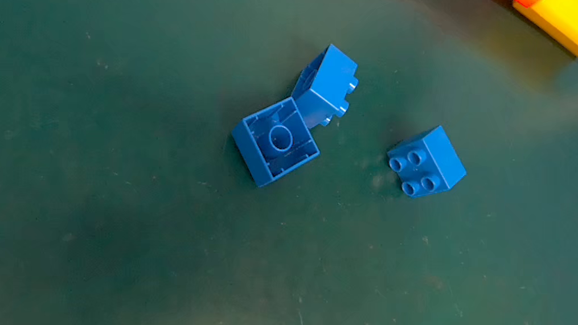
To drag the blue brick at (425, 160) toward the middle of the image, which side of it do you hold, right or left?
1. right
2. left
2. left
To keep the blue brick at (425, 160) in the shot while discarding one half, right or left, which half goes?
1. right
2. left
2. left
